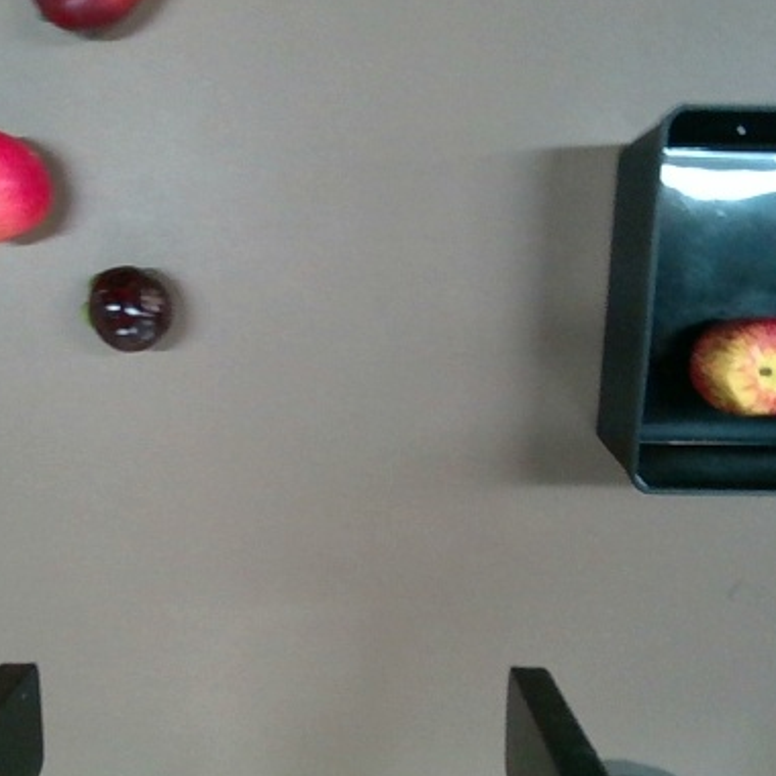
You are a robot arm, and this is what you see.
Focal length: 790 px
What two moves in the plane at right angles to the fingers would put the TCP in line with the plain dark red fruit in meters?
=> Left by 0.126 m, up by 0.106 m
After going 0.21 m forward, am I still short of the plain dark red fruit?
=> Yes
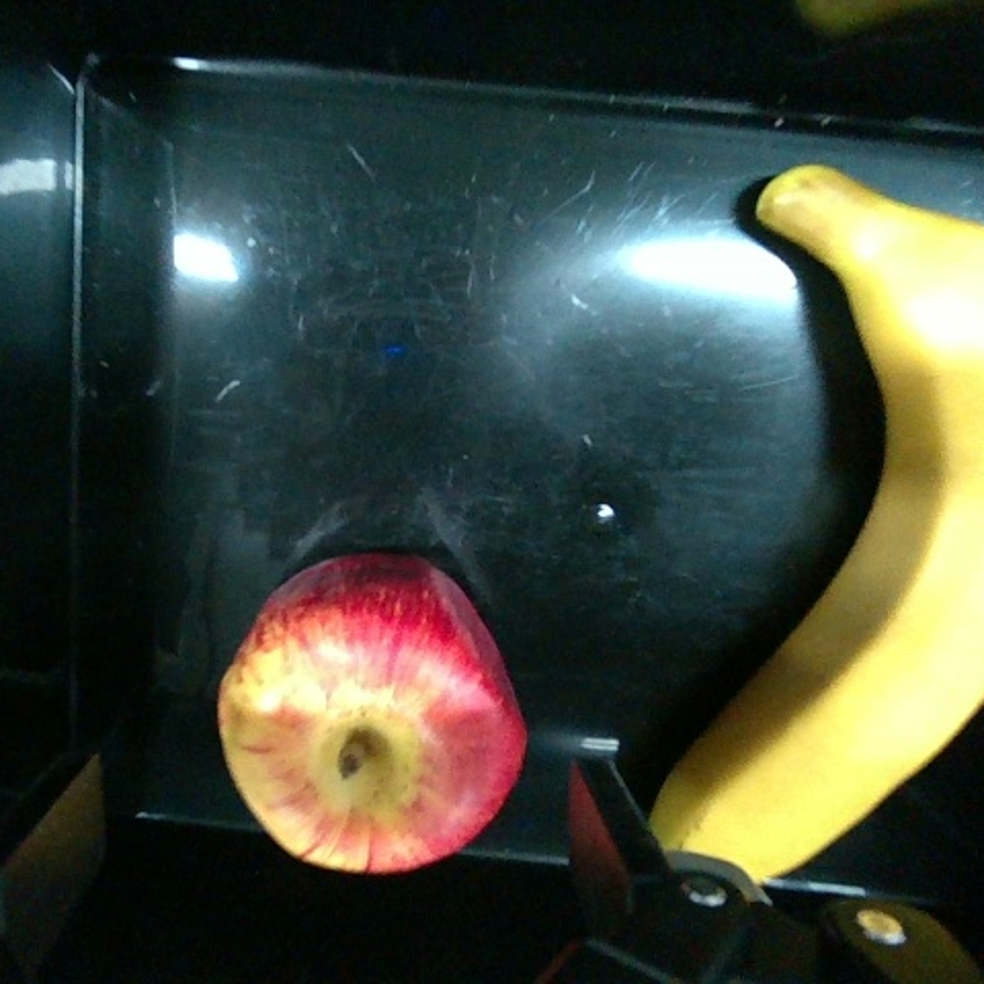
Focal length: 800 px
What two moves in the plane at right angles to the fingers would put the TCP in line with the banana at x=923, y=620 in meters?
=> Right by 0.133 m, up by 0.034 m
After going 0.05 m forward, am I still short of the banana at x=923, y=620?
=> No
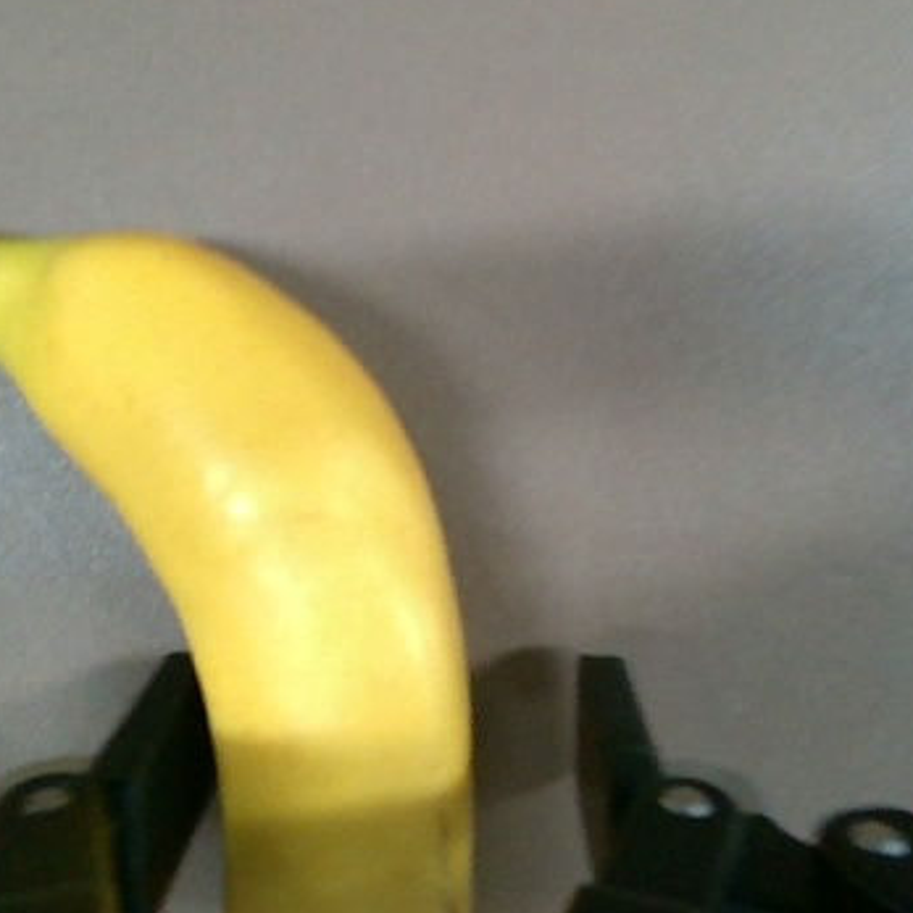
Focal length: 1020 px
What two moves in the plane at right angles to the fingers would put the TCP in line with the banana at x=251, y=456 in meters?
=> Left by 0.015 m, up by 0.053 m
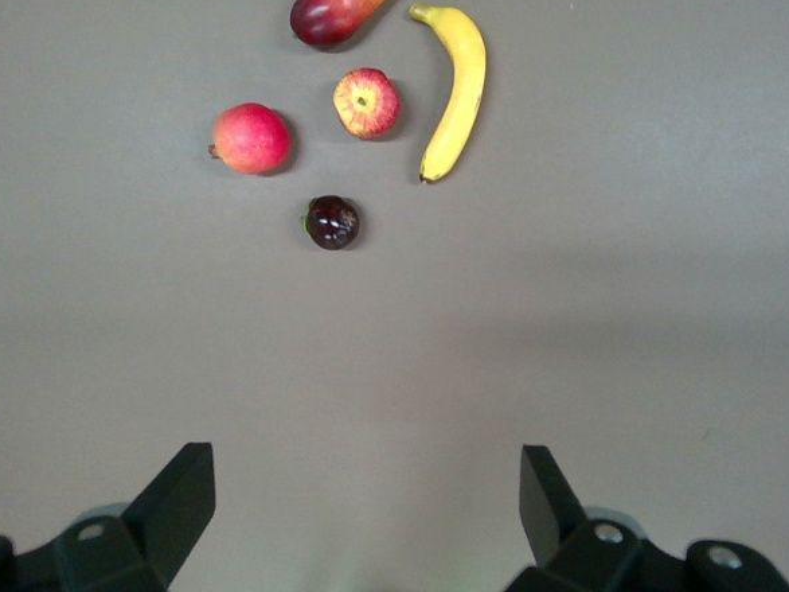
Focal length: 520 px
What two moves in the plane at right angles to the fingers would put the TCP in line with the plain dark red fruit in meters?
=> Left by 0.062 m, up by 0.088 m
